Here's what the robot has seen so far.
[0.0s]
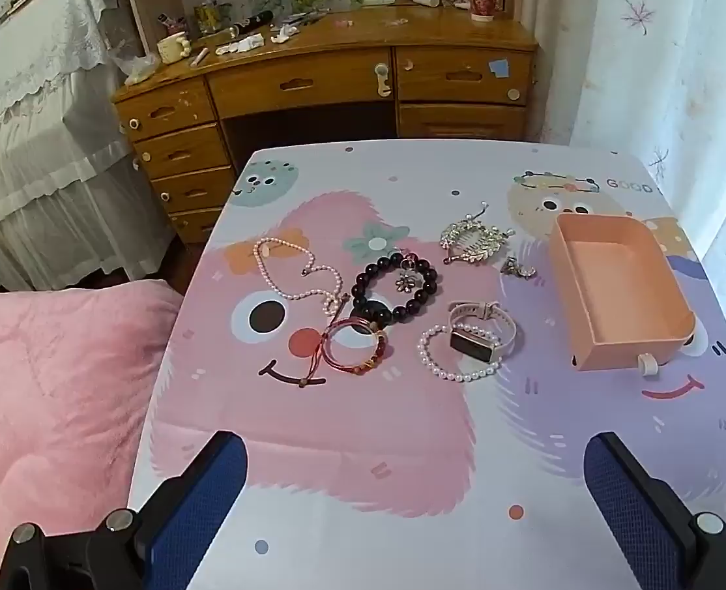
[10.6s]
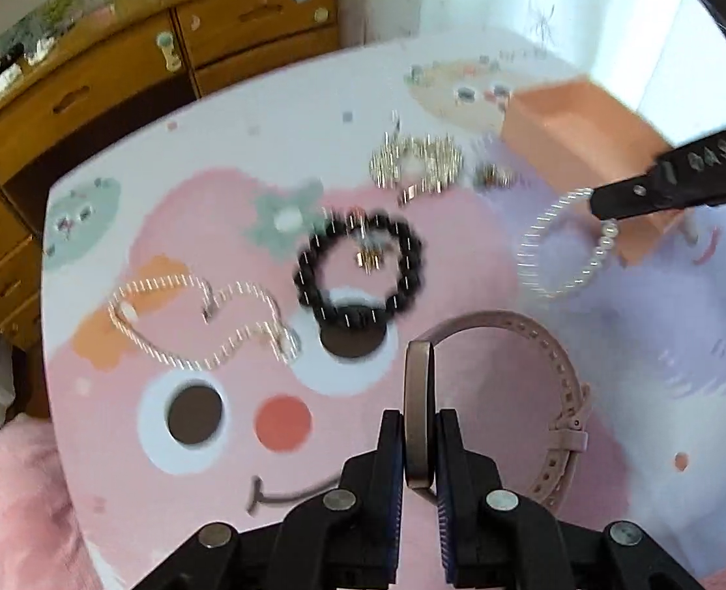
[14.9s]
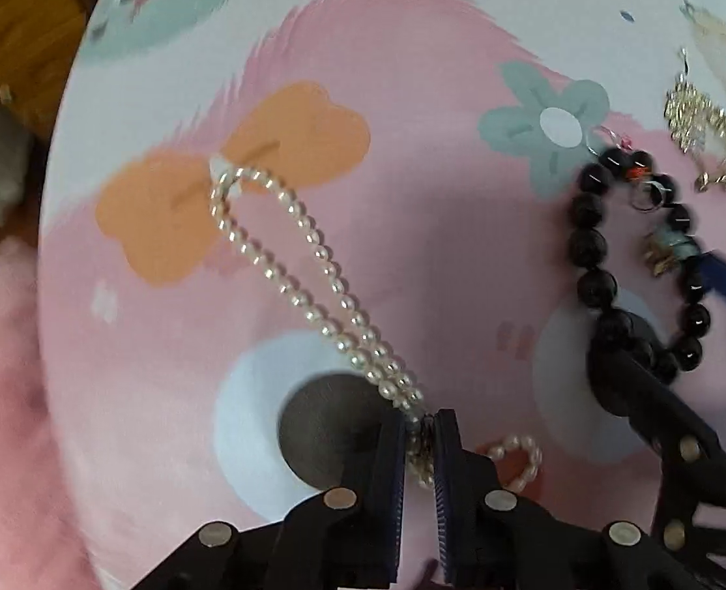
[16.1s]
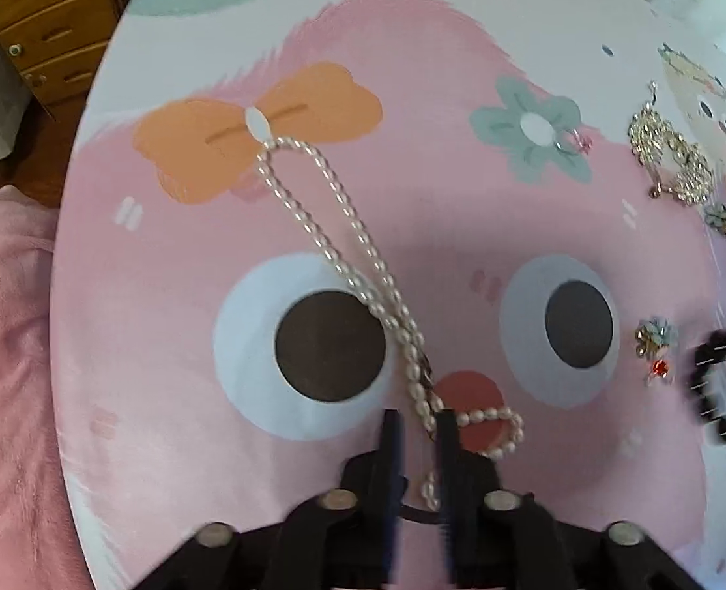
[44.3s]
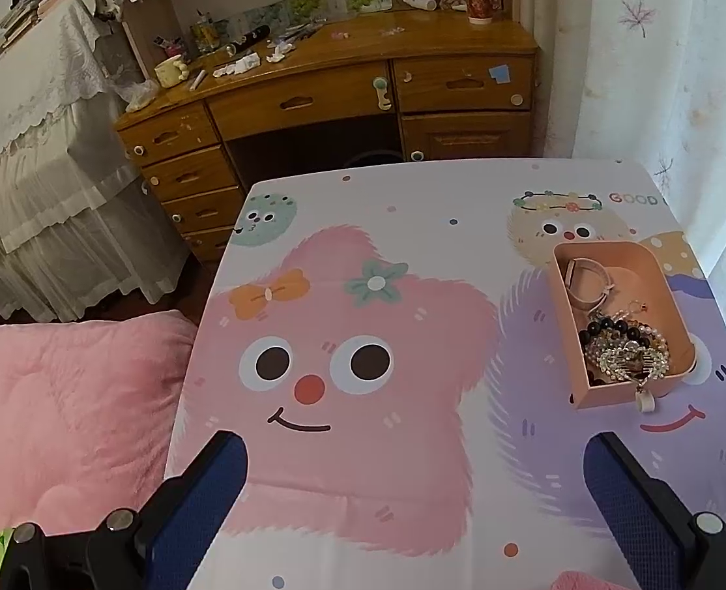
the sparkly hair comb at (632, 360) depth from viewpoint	32.1 cm.
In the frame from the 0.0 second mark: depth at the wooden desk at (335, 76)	89.5 cm.
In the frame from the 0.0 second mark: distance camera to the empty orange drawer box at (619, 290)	38.4 cm.
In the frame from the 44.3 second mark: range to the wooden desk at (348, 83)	87.7 cm.
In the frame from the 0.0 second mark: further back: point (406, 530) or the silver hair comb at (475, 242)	The silver hair comb at (475, 242).
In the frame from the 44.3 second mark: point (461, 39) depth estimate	80.3 cm.
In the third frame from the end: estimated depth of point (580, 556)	5.6 cm.
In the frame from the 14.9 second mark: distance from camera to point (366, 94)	15.4 cm.
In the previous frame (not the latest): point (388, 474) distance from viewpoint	8.3 cm.
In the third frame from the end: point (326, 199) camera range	14.5 cm.
